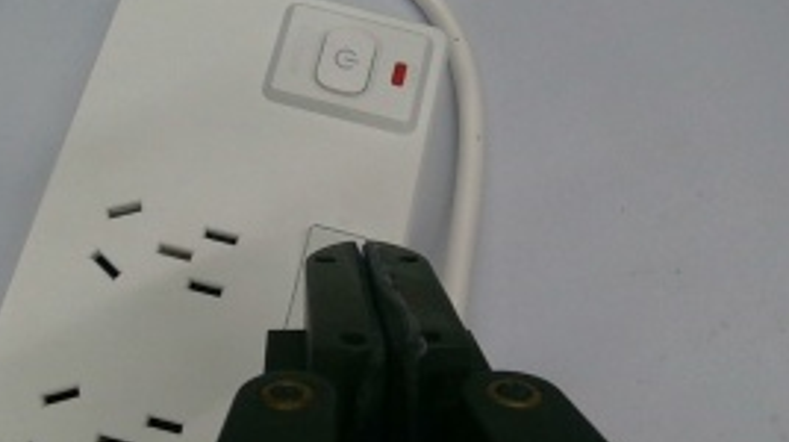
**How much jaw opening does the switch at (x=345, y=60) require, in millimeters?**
14 millimeters

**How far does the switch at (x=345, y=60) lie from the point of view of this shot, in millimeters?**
157 millimeters

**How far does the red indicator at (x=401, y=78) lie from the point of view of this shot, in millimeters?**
157 millimeters

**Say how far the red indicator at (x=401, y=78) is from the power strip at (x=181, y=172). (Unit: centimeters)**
5.8 centimeters

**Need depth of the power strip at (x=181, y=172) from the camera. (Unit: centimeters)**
15.0 centimeters

